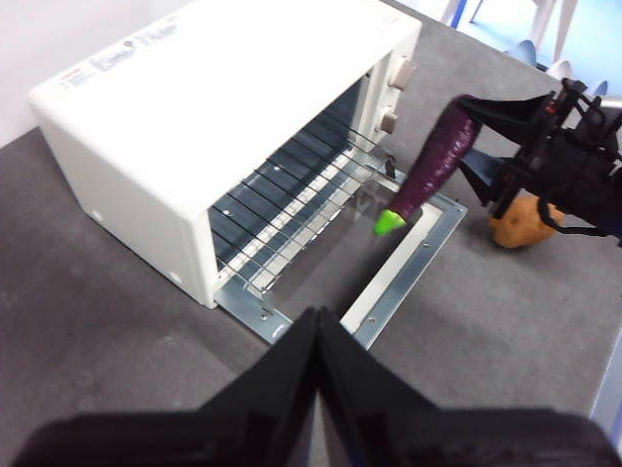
What's the range from the camera to the lowered door seen at (409, 260)?
1. 12.1 in 2. 61.3 in 3. 20.8 in 4. 35.7 in

3

How far is the eggplant seen at (434, 165) from me, looking through this camera?
1. 11.9 in 2. 18.1 in 3. 7.9 in

2

Estimate the distance from the camera to the spot at pixel (294, 216).
1. 21.5 in 2. 154.1 in 3. 41.5 in 4. 79.9 in

1

Give me the direct distance from the lowered door seen at (409, 260) to the eggplant seen at (434, 165).
1. 1.4 in 2. 2.6 in 3. 4.8 in 4. 8.7 in

3

I'd like to know the distance between the spot at pixel (294, 216) and the oven seen at (219, 88).
1. 4.9 in 2. 7.1 in 3. 3.4 in

2

Say whether the spot at pixel (271, 305) is located less than 25 in from the camera that shot this.
1. No 2. Yes

2

